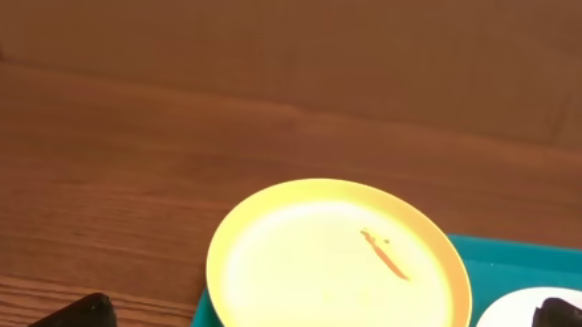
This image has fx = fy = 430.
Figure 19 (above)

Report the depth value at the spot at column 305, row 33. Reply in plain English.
The camera is 566 millimetres from the spot at column 305, row 33.
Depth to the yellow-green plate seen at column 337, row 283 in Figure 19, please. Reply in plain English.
About 309 millimetres.
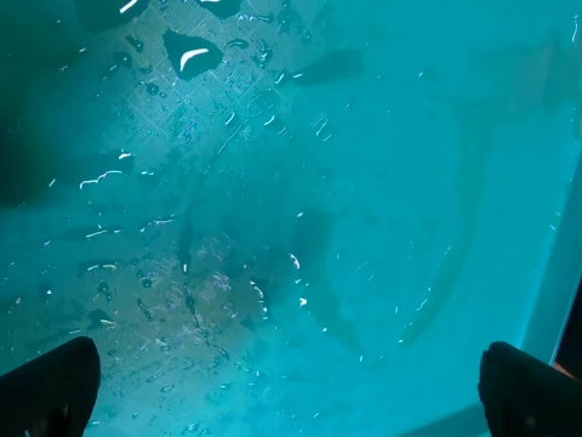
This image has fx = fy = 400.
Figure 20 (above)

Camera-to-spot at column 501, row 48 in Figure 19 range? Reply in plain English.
Close to 544 millimetres.
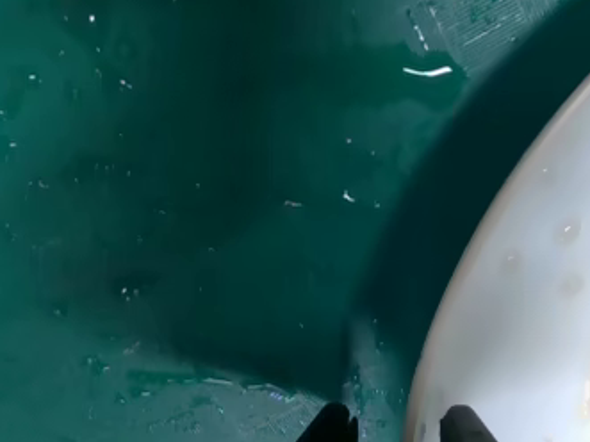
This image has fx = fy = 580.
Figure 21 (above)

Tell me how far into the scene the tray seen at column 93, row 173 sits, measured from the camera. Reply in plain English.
About 95 millimetres.
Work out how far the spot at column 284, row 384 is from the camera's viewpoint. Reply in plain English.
That's 104 millimetres.
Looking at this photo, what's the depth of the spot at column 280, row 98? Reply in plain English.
Around 90 millimetres.
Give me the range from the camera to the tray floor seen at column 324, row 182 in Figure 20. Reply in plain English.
161 millimetres, roughly.
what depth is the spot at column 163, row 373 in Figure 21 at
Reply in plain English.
The depth is 105 millimetres.
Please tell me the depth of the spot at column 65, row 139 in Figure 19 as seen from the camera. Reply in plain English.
About 471 millimetres from the camera.
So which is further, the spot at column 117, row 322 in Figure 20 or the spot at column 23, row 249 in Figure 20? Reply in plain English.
I'd go with the spot at column 117, row 322 in Figure 20.
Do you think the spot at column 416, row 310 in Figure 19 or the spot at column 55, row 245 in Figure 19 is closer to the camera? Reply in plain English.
Going with the spot at column 416, row 310 in Figure 19.
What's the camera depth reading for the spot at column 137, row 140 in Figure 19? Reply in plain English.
Close to 482 millimetres.
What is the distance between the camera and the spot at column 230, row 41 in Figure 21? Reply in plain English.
Estimated at 88 millimetres.
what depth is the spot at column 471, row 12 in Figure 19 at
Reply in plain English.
Looks like 528 millimetres.
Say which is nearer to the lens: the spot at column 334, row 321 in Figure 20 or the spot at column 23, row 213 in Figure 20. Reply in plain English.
the spot at column 23, row 213 in Figure 20
